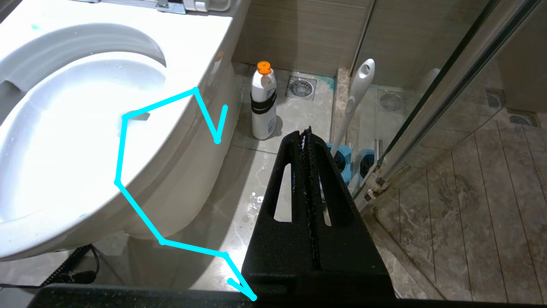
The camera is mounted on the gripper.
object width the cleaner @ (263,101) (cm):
7
